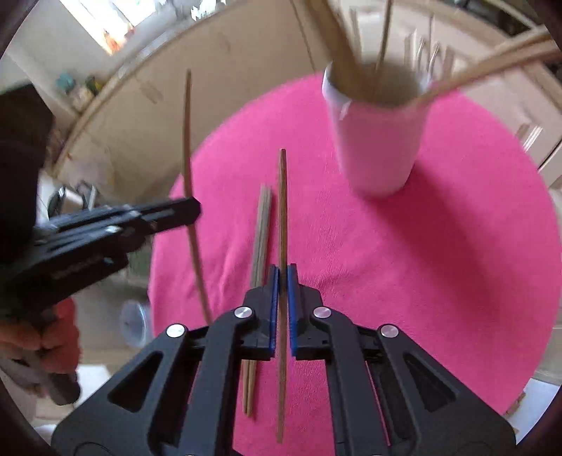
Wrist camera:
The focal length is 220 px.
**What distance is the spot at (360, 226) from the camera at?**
About 20.5 centimetres

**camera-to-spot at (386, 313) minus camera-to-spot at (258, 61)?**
About -80.1 centimetres

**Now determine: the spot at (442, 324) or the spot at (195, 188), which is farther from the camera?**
The spot at (195, 188)

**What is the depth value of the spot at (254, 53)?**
About 91.3 centimetres

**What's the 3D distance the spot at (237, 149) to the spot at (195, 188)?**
About 8.2 centimetres

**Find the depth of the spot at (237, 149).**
About 29.3 centimetres

